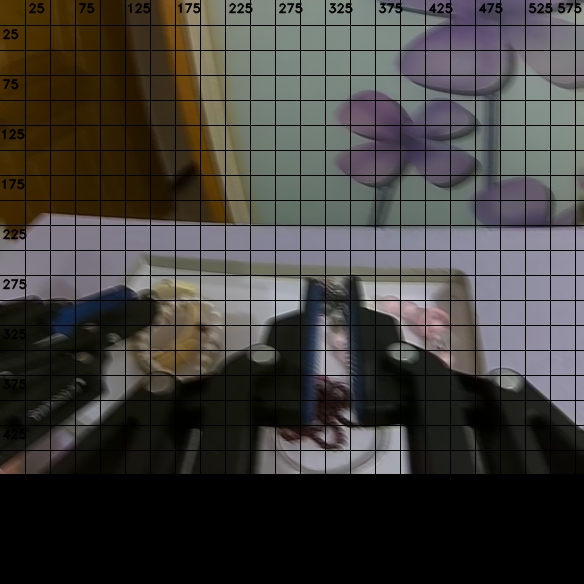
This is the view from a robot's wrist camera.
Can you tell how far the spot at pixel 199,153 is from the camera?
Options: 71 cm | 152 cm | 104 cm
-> 71 cm
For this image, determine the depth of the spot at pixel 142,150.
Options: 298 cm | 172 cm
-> 172 cm
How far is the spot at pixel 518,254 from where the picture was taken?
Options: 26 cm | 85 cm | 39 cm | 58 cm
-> 26 cm
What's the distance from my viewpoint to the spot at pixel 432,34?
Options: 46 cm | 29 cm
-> 46 cm
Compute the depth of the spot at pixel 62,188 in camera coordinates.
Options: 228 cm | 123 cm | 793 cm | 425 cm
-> 123 cm
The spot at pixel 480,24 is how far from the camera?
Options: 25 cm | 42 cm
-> 42 cm
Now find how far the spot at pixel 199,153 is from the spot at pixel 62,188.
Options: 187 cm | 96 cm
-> 96 cm
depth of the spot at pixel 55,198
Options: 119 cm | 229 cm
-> 119 cm
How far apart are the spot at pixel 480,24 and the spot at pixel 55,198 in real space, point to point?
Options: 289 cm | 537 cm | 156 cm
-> 156 cm
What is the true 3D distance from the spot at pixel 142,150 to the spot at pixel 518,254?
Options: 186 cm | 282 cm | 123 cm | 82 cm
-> 186 cm
